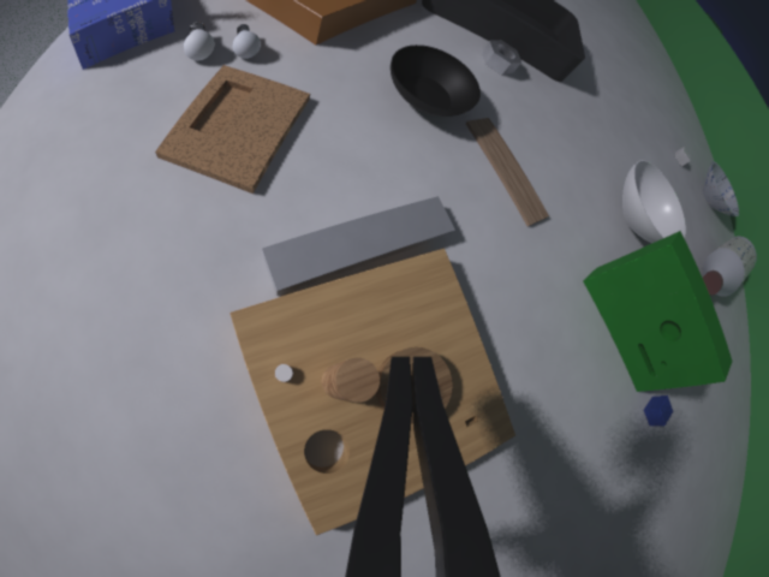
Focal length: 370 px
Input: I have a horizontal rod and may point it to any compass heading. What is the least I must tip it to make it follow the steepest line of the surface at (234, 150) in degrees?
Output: 0 degrees
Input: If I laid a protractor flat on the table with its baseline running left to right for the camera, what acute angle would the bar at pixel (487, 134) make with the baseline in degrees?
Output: 62 degrees
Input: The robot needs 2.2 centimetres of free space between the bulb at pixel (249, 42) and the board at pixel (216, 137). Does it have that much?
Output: no
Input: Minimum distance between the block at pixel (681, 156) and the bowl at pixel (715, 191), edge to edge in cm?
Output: 4.2 centimetres
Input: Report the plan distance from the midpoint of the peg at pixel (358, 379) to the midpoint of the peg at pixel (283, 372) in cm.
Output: 3.2 centimetres
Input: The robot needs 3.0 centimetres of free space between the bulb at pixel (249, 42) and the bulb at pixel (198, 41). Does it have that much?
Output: no
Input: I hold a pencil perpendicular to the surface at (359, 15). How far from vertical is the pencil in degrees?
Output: 90 degrees
